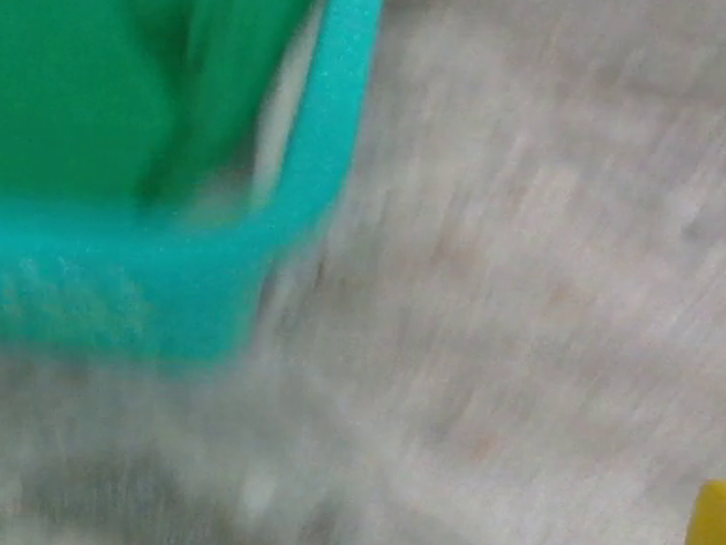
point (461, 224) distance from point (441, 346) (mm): 54
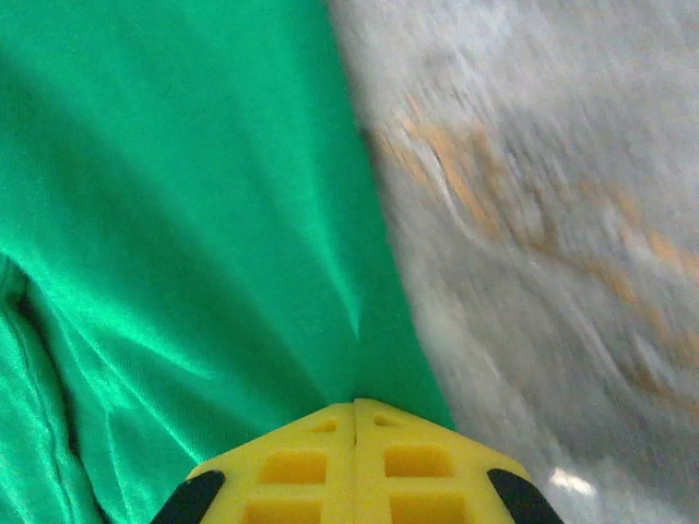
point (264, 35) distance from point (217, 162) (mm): 31
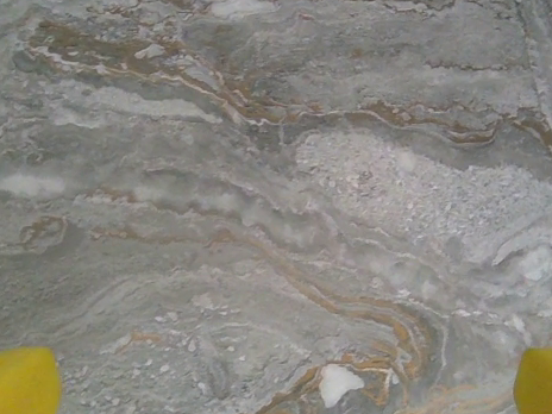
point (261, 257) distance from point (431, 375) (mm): 103
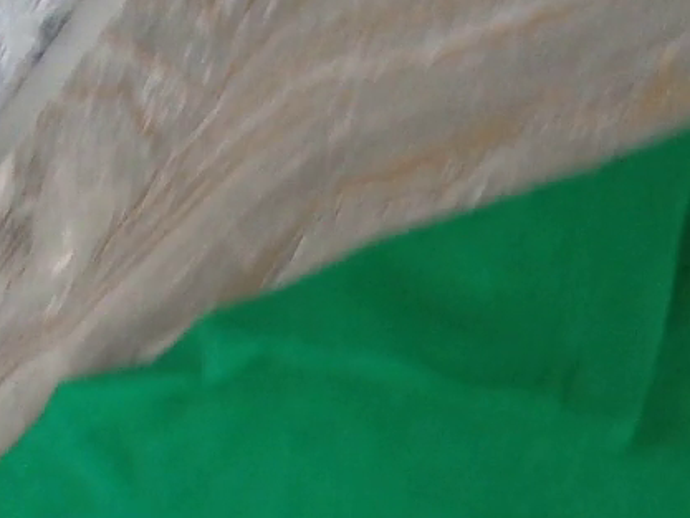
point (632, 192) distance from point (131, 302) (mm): 152
